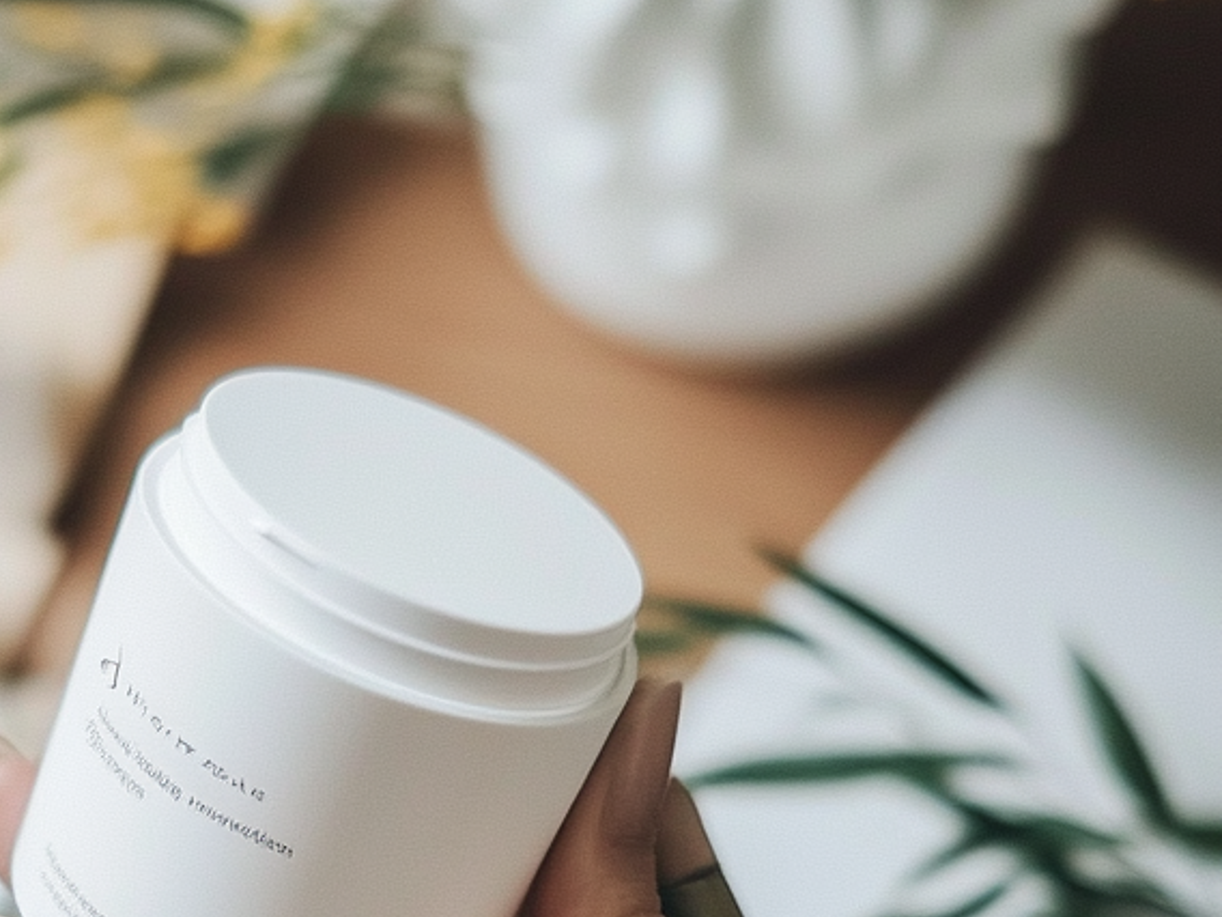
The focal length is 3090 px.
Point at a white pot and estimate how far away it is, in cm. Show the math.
Pixel: (760, 76)
Edges: (472, 52), (1066, 102)
Apparent span = sqrt((1066 - 472)^2 + (102 - 52)^2) = 596 px
Physical span ≈ 10.8 cm
Distance from the camera = focal length * physical span / apparent span = 3090 * 10.8 / 596 = 56.0 cm
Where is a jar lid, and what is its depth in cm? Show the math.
Pixel: (411, 519)
Edges: (188, 418), (633, 623)
Apparent span = sqrt((633 - 188)^2 + (623 - 418)^2) = 490 px
Physical span ≈ 6.4 cm
Distance from the camera = focal length * physical span / apparent span = 3090 * 6.4 / 490 = 40.4 cm
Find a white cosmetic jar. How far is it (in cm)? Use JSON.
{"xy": [323, 735], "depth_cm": 38.9}
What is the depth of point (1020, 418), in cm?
64.9
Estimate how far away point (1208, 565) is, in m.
0.63
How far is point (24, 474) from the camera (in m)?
0.62
